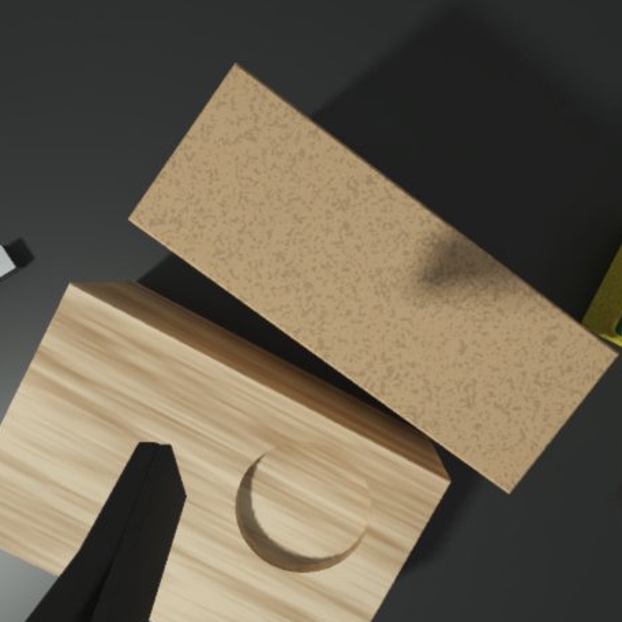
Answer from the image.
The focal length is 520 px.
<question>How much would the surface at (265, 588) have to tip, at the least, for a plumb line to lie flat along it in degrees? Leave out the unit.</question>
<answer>90</answer>
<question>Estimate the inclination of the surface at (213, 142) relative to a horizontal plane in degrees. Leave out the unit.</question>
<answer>0</answer>
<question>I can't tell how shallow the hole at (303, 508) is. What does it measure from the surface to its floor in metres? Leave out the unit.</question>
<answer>0.006</answer>
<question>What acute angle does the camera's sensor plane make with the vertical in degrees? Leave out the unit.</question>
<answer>85</answer>
